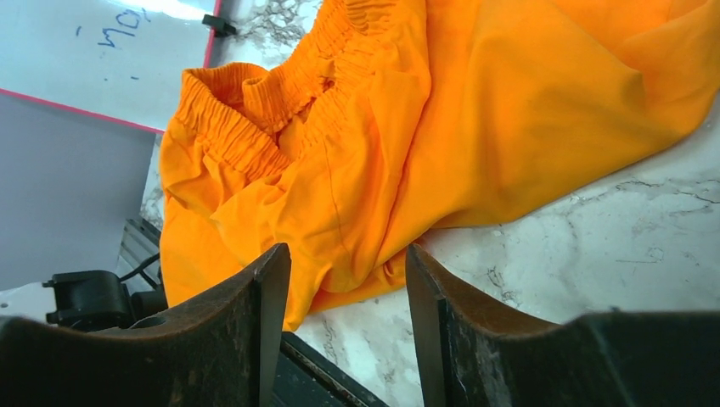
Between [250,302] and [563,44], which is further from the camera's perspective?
[563,44]

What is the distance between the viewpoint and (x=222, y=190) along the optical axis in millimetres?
289

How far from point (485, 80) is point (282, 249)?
0.144 meters

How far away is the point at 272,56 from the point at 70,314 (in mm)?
345

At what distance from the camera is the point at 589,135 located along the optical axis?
183 mm

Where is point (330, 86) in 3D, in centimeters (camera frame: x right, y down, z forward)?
(-2.8, -10.6, 32.4)

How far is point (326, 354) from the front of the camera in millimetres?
327

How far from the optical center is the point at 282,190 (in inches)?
10.25

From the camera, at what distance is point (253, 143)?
0.308 meters

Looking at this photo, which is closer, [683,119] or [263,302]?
[263,302]

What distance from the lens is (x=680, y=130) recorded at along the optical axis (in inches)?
6.72

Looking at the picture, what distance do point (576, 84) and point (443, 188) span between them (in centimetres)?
8.5

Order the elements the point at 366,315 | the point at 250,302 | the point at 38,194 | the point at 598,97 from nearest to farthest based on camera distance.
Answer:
the point at 250,302, the point at 598,97, the point at 366,315, the point at 38,194

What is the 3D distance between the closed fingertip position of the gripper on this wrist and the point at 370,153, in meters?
0.110

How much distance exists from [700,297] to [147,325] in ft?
0.756

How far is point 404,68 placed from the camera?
242 millimetres

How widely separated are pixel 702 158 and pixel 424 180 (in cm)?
14.0

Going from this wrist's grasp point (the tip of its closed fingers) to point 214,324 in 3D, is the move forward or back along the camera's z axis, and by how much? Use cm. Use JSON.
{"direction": "back", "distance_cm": 7.5}

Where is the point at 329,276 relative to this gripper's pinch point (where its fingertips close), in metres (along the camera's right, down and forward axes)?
(-0.017, 0.028, 0.095)

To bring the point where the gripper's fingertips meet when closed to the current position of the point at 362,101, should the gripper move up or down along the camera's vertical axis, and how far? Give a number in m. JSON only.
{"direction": "up", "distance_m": 0.090}

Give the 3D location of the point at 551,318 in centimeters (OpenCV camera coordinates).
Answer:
(11.2, 6.6, 21.6)

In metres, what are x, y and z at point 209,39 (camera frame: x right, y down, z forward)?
(-0.202, -0.221, 0.484)

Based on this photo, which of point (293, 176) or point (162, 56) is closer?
point (293, 176)

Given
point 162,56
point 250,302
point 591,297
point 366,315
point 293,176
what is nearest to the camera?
point 250,302

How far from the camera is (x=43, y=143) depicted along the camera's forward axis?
56.3 cm

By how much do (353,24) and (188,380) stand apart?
0.267 meters

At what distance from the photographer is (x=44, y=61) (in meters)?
0.462
